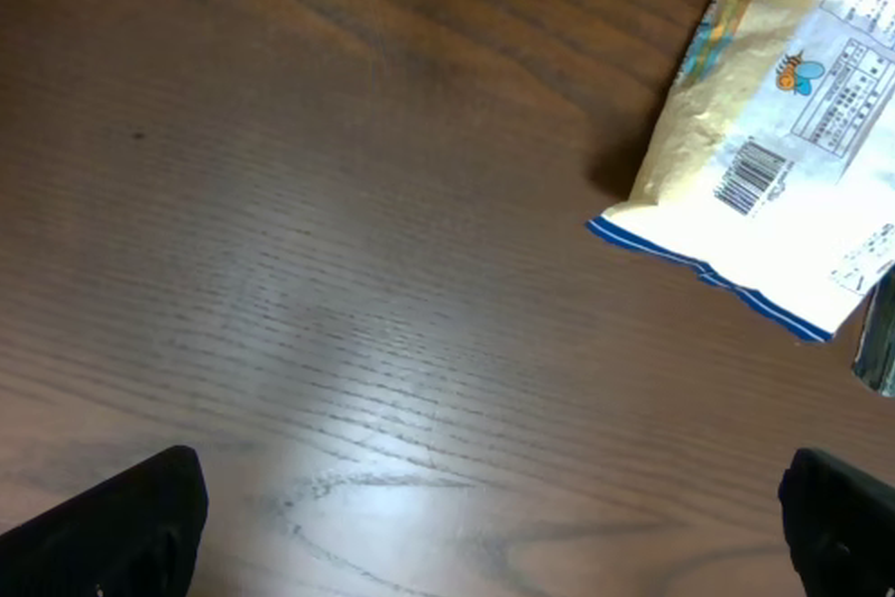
Please estimate the fingertips' distance from the packet seen at <870, 58>. Answer in centimeters. A rough figure will do. 21 centimeters
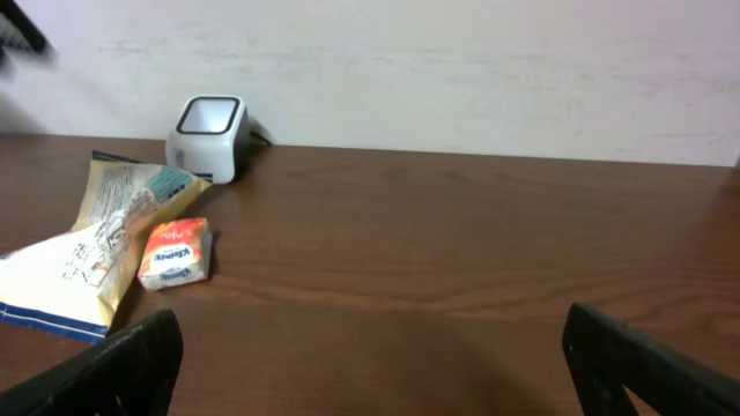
Please estimate the fingertips' distance from the chip bag seen at <67, 275>. Answer in centimeters. A rough figure will do. 29 centimeters
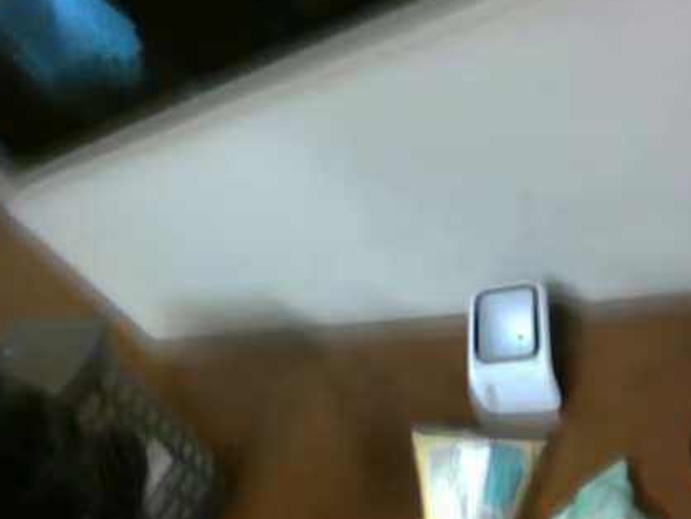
Please estimate the fingertips' distance from the pale green packet seen at <599, 516>. Answer in centimeters. A rough figure will do. 40 centimeters
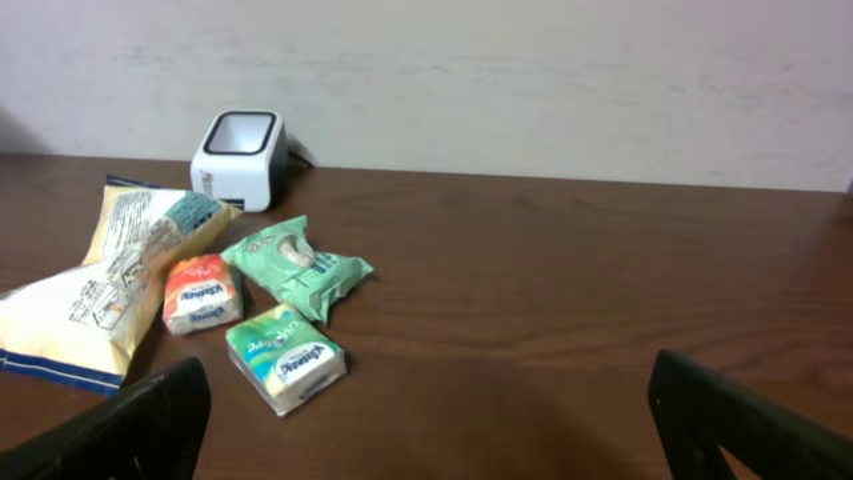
Please estimate the fingertips' distance from the chip bag seen at <75, 318>. Answer in centimeters. A rough figure will do. 30 centimeters
